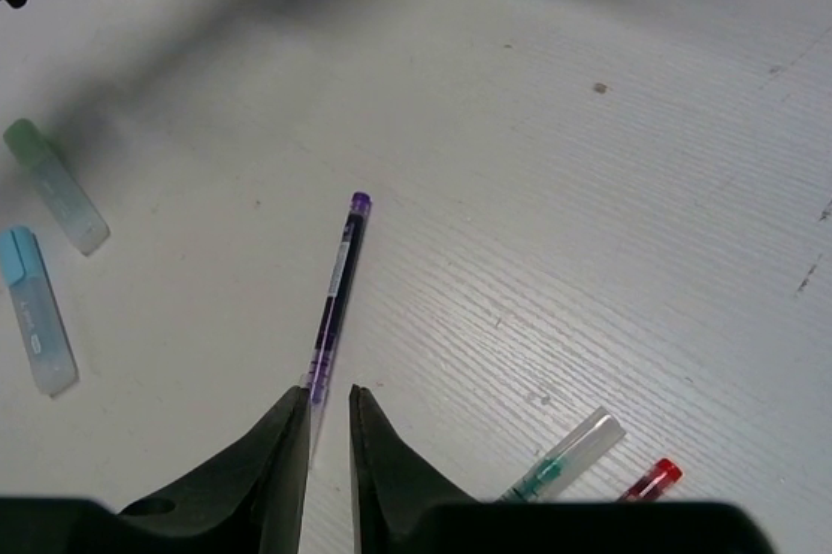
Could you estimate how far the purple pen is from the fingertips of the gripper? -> 15.0 centimeters.
